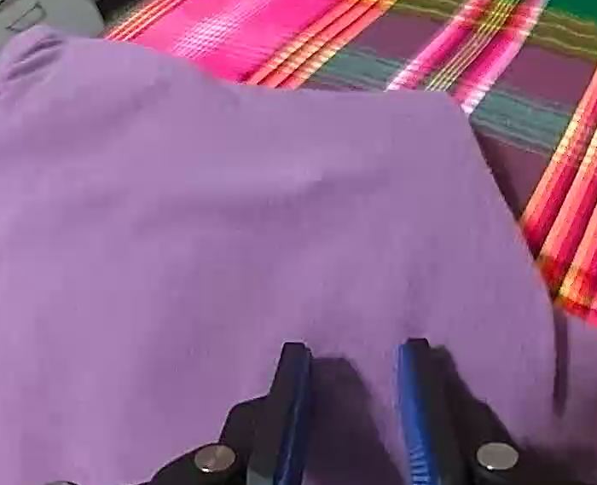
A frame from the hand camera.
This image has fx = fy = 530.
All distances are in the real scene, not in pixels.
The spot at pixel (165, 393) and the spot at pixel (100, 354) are 29 mm apart.
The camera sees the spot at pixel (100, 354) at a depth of 151 mm.
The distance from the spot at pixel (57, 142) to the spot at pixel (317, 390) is 177 mm.
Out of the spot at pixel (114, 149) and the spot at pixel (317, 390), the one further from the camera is the spot at pixel (114, 149).
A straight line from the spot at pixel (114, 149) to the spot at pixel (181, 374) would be 112 mm long.
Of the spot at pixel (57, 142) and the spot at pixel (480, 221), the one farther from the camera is the spot at pixel (57, 142).
